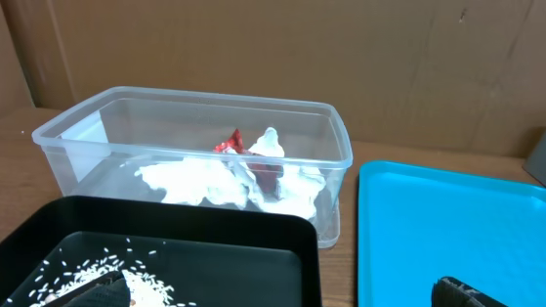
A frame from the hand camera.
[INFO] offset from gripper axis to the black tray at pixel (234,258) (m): left 0.048 and down 0.145
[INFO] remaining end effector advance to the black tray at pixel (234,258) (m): 0.184
